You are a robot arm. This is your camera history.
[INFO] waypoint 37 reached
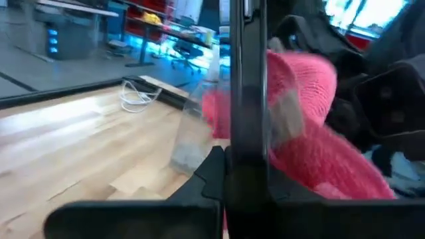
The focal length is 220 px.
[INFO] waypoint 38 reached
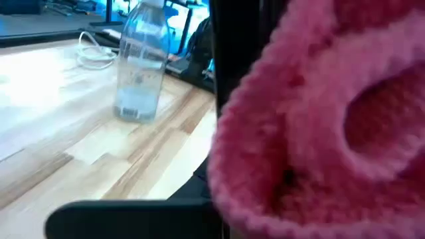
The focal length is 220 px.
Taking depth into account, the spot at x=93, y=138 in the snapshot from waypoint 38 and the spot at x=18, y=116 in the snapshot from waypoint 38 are 0.12 m apart.
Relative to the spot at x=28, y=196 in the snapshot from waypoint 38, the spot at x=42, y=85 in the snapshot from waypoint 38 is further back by 0.18 m.
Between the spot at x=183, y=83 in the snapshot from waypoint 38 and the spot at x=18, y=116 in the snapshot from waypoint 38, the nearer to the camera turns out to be the spot at x=18, y=116 in the snapshot from waypoint 38.
